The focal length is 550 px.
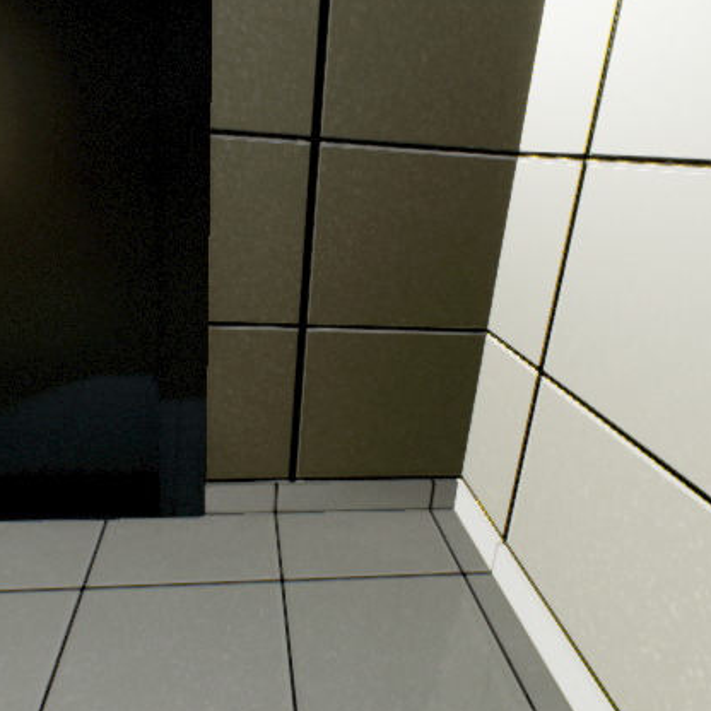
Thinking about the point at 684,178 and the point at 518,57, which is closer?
the point at 684,178

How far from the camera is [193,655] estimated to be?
4.05 feet

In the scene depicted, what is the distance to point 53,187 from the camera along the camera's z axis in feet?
4.49

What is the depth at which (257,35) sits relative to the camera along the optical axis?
124 cm

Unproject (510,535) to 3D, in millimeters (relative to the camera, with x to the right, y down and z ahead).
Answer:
(404, 475, 1532)

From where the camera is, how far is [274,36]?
1.25 m

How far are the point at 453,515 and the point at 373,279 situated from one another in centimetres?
82

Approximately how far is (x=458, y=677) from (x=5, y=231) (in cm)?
157

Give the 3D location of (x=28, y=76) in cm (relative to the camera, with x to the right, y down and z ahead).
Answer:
(-82, -70, 126)

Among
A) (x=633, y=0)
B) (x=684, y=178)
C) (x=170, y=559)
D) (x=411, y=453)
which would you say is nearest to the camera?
(x=684, y=178)

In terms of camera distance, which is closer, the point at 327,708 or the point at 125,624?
the point at 327,708

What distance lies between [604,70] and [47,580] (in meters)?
1.75

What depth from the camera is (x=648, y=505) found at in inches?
41.3

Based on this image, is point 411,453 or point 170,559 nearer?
point 170,559

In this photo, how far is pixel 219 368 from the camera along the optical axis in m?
1.53

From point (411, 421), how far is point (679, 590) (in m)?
0.84

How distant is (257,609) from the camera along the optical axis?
137 centimetres

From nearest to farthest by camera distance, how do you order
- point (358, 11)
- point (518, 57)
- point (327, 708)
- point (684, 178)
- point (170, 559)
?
1. point (684, 178)
2. point (327, 708)
3. point (358, 11)
4. point (518, 57)
5. point (170, 559)

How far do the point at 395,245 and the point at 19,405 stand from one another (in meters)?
1.20

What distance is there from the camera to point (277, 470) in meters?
1.69

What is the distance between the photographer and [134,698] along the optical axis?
1126 mm

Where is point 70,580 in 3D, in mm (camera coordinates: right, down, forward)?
(-729, 570, 1375)

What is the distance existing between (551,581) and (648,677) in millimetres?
302
